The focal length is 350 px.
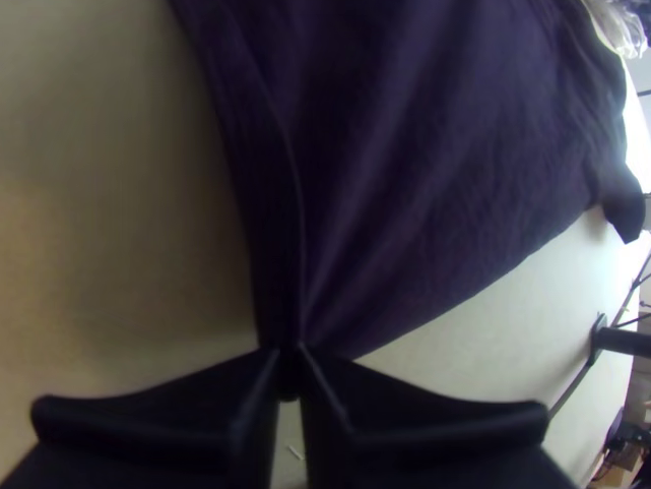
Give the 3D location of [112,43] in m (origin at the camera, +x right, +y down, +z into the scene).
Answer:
(-0.099, -0.099, 0.125)

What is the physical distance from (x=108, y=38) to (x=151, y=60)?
0.093ft

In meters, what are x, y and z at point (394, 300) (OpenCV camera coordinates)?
(0.036, 0.029, 0.178)

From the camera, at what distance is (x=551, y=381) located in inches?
10.68

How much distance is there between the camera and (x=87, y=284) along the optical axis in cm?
12.2

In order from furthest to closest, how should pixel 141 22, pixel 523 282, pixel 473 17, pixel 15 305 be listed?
pixel 523 282 > pixel 473 17 > pixel 141 22 > pixel 15 305

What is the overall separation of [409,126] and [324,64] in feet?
0.182

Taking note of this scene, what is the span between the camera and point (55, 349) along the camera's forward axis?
0.114 metres

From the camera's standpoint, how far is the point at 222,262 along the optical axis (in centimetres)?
14.8

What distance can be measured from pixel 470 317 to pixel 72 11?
29.5 cm

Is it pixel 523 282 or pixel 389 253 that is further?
pixel 523 282

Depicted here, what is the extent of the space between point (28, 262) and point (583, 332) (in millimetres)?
466

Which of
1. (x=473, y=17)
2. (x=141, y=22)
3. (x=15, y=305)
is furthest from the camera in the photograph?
(x=473, y=17)

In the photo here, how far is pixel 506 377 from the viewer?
23.4 centimetres

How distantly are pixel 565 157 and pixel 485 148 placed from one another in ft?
0.373

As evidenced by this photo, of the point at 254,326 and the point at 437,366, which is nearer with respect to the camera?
the point at 254,326

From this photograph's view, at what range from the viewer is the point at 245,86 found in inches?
5.07

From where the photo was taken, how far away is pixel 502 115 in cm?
21.2

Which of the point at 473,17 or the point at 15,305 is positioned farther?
the point at 473,17

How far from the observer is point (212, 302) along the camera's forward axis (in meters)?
0.146

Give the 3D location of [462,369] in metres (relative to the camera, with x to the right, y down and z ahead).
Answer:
(0.093, 0.081, 0.211)

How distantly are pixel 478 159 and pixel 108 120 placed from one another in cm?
20.6

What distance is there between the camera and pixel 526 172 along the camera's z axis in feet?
0.728
